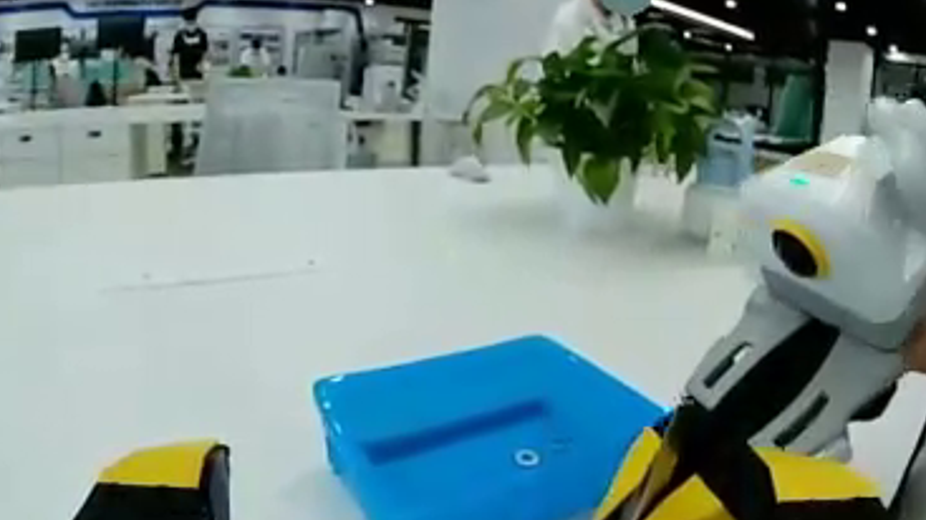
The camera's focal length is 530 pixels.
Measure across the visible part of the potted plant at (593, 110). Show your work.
Physical span ≈ 25.4 cm
Endpoints: (574, 48), (622, 202)
Span in pixels = √((622 - 574)² + (202 - 48)²) = 161 px
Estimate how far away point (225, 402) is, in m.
0.321
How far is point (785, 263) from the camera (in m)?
0.175
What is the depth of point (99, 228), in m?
0.623
